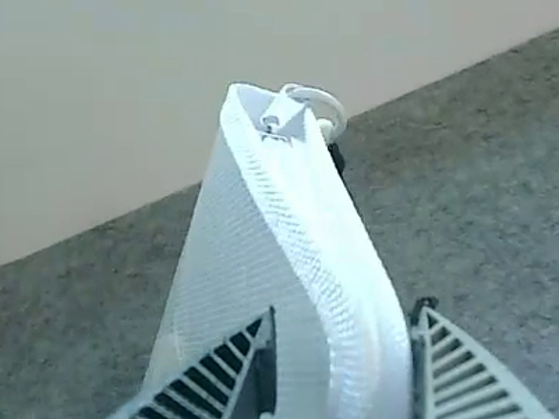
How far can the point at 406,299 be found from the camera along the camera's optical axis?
1.147 ft

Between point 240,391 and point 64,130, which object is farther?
point 64,130

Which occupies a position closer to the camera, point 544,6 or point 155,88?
point 155,88

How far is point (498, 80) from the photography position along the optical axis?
0.498 m

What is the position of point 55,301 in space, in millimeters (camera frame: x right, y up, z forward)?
(-156, -64, 439)

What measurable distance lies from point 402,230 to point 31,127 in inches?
10.29

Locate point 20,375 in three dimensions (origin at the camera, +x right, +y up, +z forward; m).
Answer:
(-0.161, -0.103, 0.392)

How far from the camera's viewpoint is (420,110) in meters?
0.496

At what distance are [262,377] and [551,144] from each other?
36.0 centimetres

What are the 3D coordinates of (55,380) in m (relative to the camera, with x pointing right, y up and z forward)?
(-0.135, -0.103, 0.379)

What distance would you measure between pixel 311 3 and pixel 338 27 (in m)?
0.029

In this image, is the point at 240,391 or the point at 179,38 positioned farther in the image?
the point at 179,38

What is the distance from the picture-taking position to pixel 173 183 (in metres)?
0.500

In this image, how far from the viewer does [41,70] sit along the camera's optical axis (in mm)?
423

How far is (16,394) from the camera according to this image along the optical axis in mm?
380

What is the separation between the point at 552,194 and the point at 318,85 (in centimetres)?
19.7

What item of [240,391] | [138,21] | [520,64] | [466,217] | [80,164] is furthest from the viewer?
[520,64]

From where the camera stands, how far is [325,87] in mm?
498

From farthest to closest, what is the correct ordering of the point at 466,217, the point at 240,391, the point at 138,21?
the point at 138,21, the point at 466,217, the point at 240,391

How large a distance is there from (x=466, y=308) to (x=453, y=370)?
0.793ft

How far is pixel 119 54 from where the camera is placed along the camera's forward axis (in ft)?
1.426

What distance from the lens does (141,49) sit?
17.22 inches

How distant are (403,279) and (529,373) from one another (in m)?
0.091
